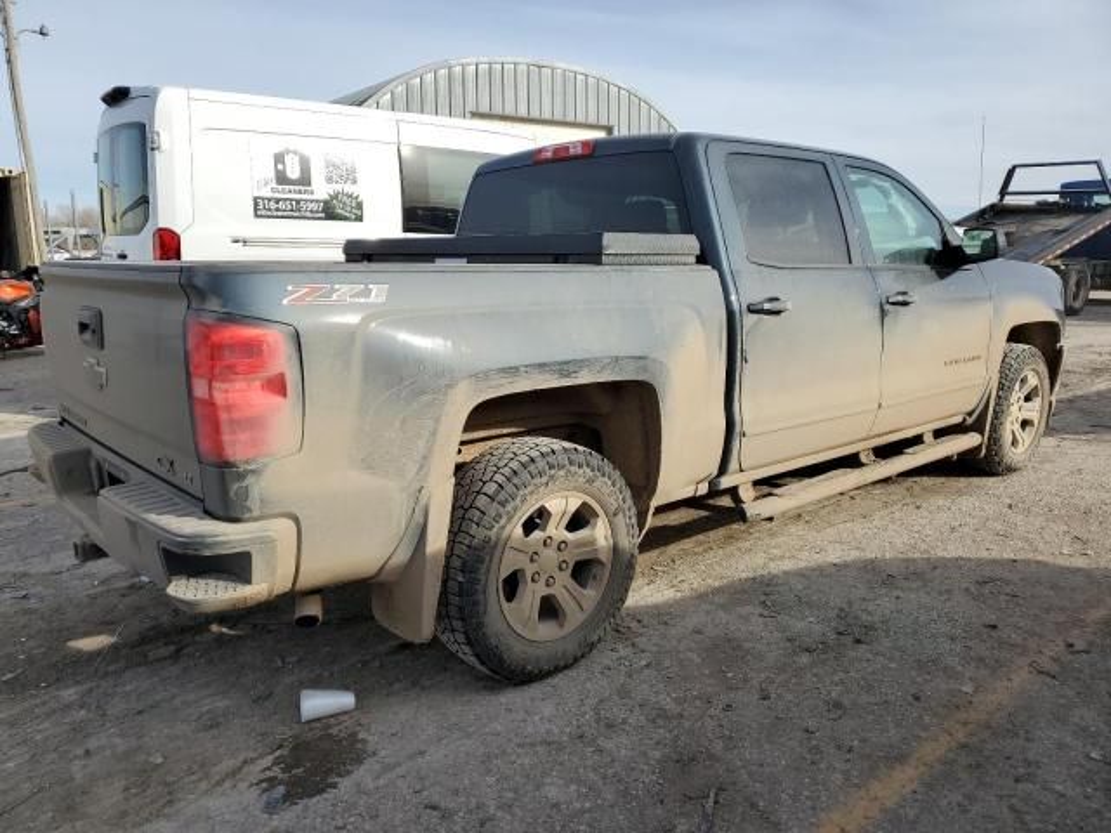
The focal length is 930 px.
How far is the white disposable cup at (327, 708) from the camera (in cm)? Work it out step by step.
Endpoints: (298, 705), (356, 705)
True size: about 18.3 cm
Size in pixels = 356 - 298 = 58 px
Depth = focal length * true size / size in pixels = 930 * 18.3 / 58 = 293.4 cm
